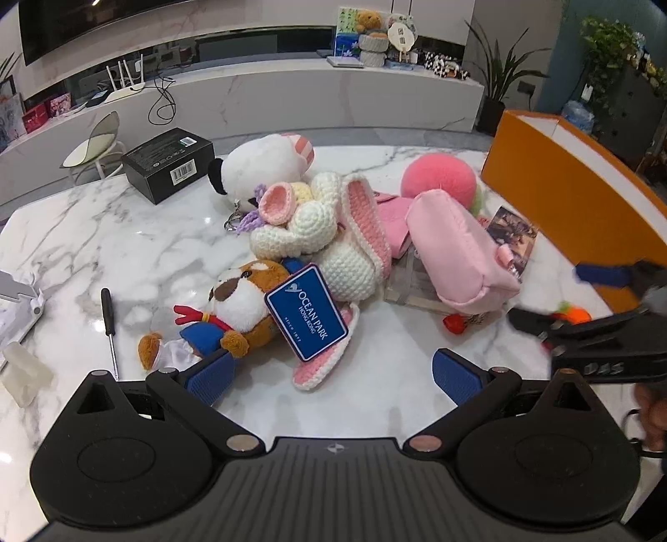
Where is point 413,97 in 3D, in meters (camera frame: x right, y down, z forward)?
(0.387, -0.907, 1.327)

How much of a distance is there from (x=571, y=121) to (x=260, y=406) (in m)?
2.467

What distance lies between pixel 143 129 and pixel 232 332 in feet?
4.716

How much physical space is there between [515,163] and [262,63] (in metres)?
1.347

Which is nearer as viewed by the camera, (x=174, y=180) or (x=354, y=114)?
(x=174, y=180)

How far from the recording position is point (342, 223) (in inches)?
9.29

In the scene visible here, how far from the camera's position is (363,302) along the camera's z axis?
26.7cm

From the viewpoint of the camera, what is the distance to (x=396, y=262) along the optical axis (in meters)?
0.277

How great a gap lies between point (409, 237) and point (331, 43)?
1533mm

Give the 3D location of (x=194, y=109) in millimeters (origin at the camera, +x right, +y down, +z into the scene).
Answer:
(-627, -758, 1129)

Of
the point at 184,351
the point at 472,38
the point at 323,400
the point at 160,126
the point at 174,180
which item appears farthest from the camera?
the point at 472,38

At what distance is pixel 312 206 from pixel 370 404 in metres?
0.148

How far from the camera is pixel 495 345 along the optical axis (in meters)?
0.247

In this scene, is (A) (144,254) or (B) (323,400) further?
(A) (144,254)

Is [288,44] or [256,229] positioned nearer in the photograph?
[256,229]

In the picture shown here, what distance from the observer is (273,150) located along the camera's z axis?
0.956 feet

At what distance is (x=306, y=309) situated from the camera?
0.655 ft

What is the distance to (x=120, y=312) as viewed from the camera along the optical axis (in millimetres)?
239

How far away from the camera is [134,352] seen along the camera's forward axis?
21.7 centimetres

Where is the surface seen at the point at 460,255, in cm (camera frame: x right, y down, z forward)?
(8.0, -1.5, 18.8)

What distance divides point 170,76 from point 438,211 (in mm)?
1577

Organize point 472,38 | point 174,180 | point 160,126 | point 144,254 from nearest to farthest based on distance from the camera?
point 144,254
point 174,180
point 160,126
point 472,38

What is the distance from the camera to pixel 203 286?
0.266 metres
